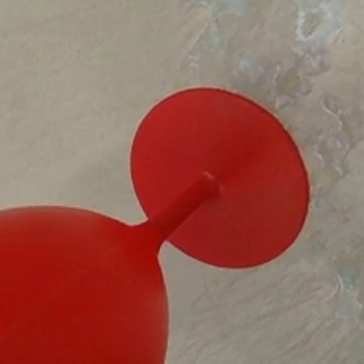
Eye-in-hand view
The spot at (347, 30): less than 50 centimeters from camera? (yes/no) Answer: yes
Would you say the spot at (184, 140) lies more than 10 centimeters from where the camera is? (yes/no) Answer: yes
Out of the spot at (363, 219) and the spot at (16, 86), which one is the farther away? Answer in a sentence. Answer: Of the spot at (363, 219) and the spot at (16, 86), the one sitting further away is the spot at (16, 86).
